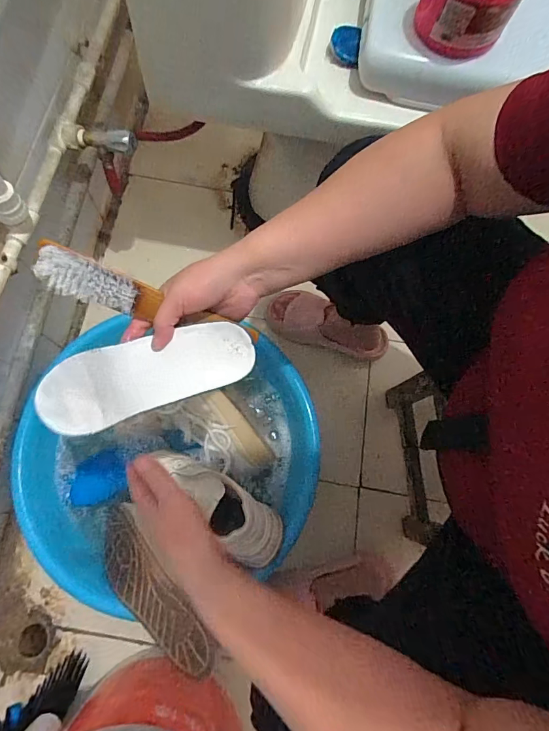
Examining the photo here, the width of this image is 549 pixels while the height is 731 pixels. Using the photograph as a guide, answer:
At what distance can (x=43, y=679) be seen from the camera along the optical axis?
0.666 meters

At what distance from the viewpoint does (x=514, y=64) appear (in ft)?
1.570

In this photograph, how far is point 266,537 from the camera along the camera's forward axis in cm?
57.8

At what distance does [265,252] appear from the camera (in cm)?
34.9

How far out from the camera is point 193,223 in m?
0.919

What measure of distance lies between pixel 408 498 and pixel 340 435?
0.526ft

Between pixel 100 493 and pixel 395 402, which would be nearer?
pixel 100 493

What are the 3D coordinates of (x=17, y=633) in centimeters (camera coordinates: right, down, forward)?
(-42.5, 43.7, 67.9)

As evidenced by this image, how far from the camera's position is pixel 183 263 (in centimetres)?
91.5

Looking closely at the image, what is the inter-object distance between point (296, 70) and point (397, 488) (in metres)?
0.701

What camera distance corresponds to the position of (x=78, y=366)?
1.248ft

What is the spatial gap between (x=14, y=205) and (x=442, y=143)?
49.3cm

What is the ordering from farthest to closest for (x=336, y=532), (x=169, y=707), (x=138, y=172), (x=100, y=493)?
1. (x=138, y=172)
2. (x=336, y=532)
3. (x=100, y=493)
4. (x=169, y=707)

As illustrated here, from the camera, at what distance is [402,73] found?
1.576 feet

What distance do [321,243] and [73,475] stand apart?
573 mm

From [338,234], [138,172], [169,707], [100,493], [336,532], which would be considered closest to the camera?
[338,234]

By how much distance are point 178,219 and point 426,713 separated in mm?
906

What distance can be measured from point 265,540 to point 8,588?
0.475 m

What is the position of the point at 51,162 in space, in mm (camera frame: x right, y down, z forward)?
(-330, -302, 555)

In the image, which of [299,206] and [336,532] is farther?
[336,532]

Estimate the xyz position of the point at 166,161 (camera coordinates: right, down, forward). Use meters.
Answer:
(-0.253, -0.478, 0.890)

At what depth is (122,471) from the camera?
67.1cm

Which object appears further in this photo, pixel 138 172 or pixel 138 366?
pixel 138 172
